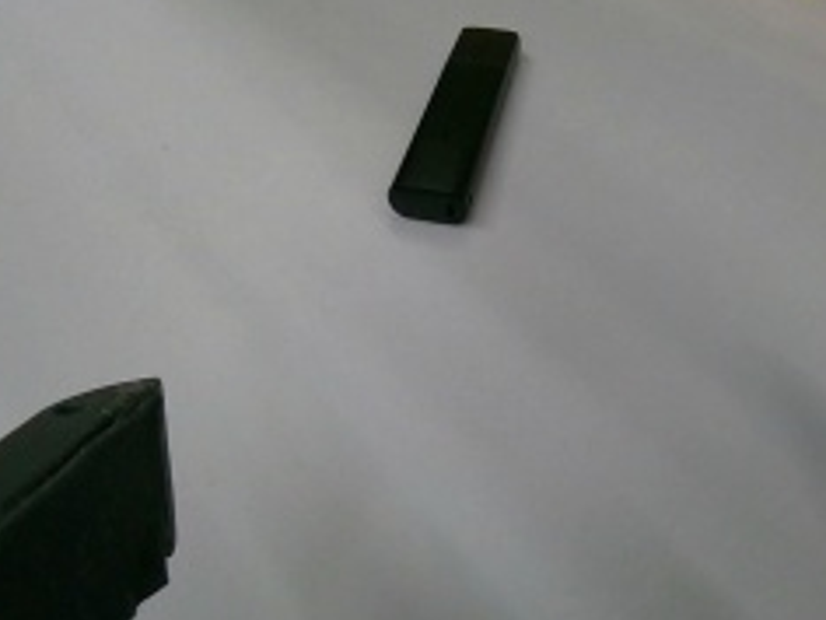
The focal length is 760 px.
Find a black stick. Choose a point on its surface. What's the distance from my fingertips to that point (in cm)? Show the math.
Where the fingertips would meet: at (524, 390), depth ≈ 11.2 cm
Black stick: at (456, 96), depth ≈ 18.5 cm
Ahead = object depth - fingertip depth = 18.5 - 11.2 = 7.3 cm
Right of the fingertips ≈ -1.1 cm
Down from the fingertips ≈ -6.7 cm
Total distance = √(ahead² + right² + down²) = √(7.3² + (-1.1)² + (-6.7)²) = 10.0 cm
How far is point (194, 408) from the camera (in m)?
0.153
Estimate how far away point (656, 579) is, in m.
0.128
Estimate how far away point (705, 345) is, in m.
0.152
